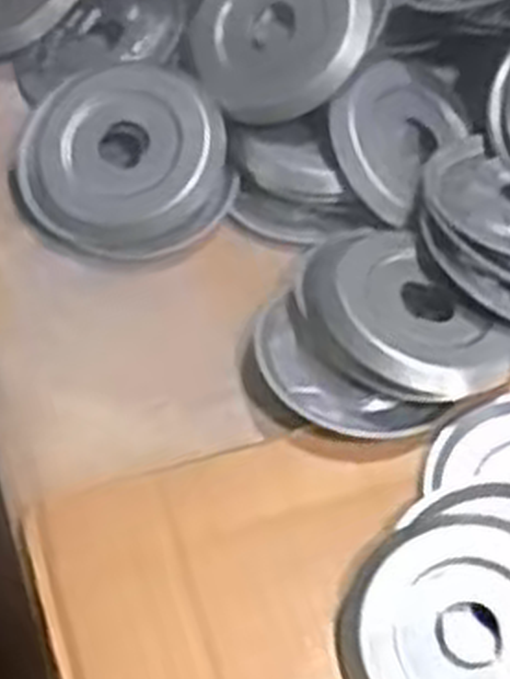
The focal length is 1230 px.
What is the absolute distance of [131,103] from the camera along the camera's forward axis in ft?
1.780

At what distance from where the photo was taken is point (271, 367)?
491 millimetres

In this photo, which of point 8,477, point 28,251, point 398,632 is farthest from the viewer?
point 28,251

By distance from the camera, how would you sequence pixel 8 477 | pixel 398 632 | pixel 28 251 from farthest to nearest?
pixel 28 251
pixel 8 477
pixel 398 632

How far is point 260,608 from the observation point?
1.461 ft

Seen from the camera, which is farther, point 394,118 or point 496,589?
point 394,118

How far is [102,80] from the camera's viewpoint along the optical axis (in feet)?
1.795

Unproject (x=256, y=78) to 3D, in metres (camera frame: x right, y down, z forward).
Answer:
(0.001, -0.117, 0.547)

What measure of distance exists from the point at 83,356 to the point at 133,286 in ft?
0.139

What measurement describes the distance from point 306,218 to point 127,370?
0.106 m

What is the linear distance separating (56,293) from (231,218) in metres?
0.083

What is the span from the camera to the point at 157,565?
0.451 m

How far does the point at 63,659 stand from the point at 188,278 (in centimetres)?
17.5

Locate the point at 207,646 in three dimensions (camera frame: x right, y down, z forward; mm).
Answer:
(-17, 108, 438)

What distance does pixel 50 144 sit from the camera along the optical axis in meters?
0.542

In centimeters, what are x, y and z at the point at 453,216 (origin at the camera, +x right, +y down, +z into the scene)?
(8.3, -5.2, 51.2)

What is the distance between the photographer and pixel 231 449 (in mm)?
480

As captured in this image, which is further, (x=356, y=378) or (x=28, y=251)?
(x=28, y=251)

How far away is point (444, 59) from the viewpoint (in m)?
0.615

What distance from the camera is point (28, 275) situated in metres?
0.536

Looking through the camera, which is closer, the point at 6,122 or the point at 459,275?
the point at 459,275

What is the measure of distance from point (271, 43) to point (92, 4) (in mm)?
101

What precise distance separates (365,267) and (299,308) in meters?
0.032
